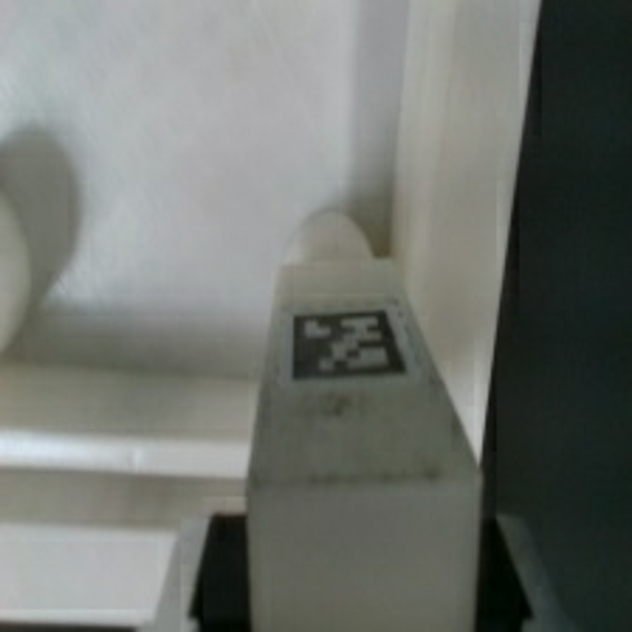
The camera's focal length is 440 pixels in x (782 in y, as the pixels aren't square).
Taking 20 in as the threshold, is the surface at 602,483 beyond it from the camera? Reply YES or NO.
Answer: NO.
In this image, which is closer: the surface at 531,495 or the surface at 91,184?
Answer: The surface at 91,184.
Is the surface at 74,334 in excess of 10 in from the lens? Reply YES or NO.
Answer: NO.
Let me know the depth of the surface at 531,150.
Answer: ~5.6 in.
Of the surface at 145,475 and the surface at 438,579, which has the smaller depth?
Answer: The surface at 438,579.
